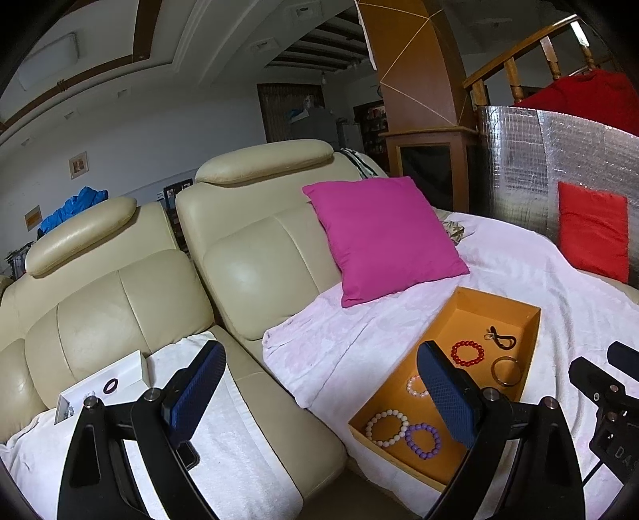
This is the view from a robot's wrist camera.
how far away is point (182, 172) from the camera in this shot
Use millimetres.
3187 mm
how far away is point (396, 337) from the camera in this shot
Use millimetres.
476 mm
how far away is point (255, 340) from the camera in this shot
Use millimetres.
615 mm
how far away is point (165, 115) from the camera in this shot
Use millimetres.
2656 mm
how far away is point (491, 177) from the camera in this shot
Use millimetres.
920 mm
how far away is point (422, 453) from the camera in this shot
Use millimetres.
251 mm
